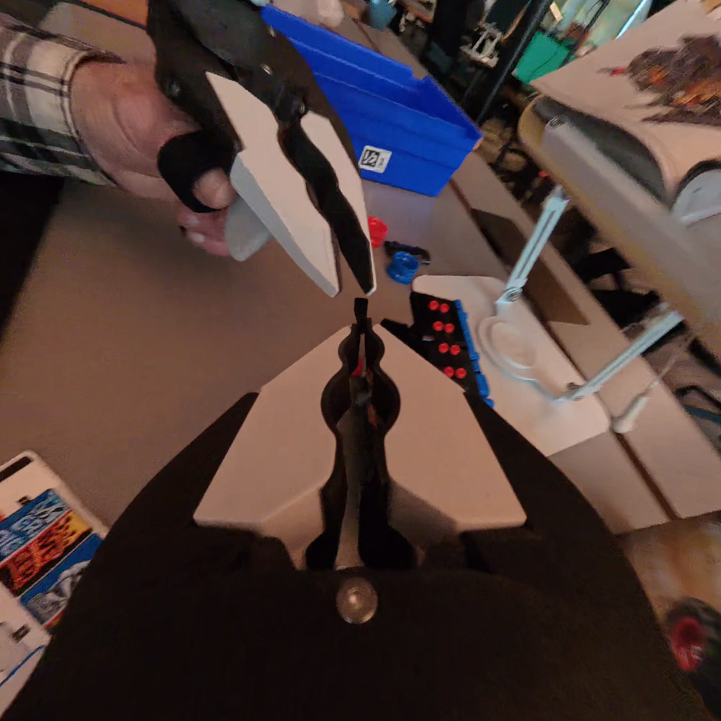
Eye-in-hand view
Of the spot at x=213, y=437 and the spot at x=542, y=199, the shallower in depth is the spot at x=213, y=437.
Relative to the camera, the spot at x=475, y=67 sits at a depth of 212.5 cm.
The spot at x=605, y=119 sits 23.3 cm from the camera.
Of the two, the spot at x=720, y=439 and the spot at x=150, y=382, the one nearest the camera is the spot at x=150, y=382.
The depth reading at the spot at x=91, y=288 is 24.0 cm.
